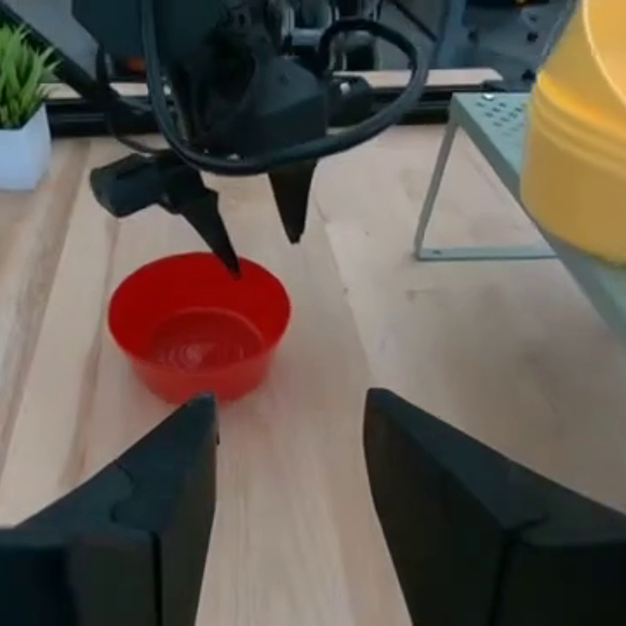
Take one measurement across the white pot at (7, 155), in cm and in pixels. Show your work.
True span: about 6.2 cm
Edge pixels: (4, 130), (21, 190)
Apparent span = sqrt((21 - 4)^2 + (190 - 130)^2) = 62 px
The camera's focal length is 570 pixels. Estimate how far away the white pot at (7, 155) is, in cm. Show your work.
Distance = focal length * true span / apparent span = 570 * 6.2 / 62 = 57.0 cm
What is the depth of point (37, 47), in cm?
53.8
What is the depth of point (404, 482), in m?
0.09
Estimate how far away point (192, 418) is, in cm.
9.1
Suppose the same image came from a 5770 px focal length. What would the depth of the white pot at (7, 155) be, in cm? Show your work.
Distance = focal length * true span / apparent span = 5770 * 6.2 / 62 = 577.0 cm
